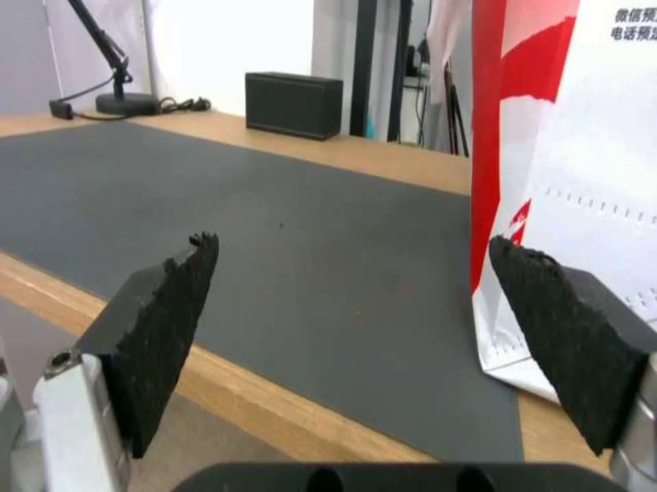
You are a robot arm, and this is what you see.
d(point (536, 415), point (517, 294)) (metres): 0.147
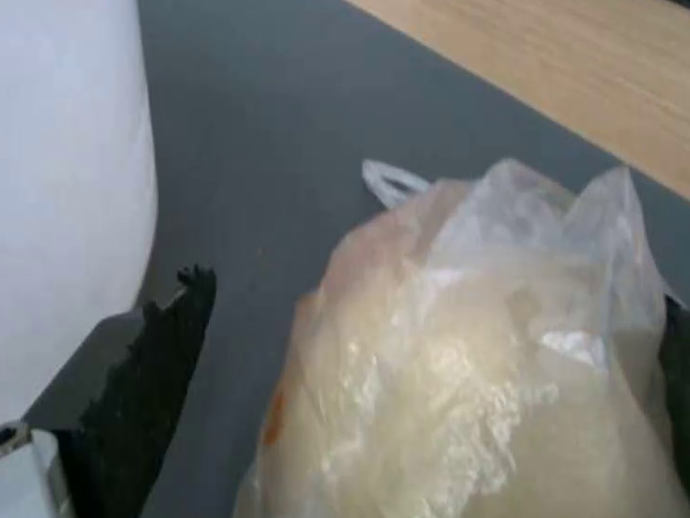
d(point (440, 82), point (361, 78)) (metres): 0.037
